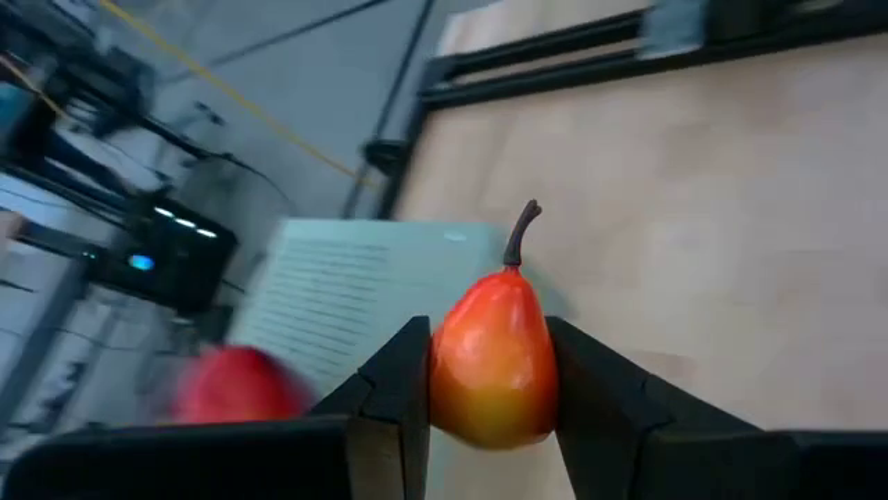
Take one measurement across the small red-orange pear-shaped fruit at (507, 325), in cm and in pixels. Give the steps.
True span ~ 2.2 cm
Opposite edges: (438, 329), (546, 323)
Span in the image = sqrt((546 - 438)**2 + (329 - 323)**2) = 108 px
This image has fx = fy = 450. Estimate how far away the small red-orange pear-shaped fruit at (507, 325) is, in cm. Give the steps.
Distance = focal length * true span / span in the image = 450 * 2.2 / 108 = 9.2 cm
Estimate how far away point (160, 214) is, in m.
2.09
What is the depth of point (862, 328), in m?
0.28
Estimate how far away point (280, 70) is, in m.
2.97
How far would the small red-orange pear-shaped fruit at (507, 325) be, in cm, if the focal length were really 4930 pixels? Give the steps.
Distance = focal length * true span / span in the image = 4930 * 2.2 / 108 = 100.4 cm
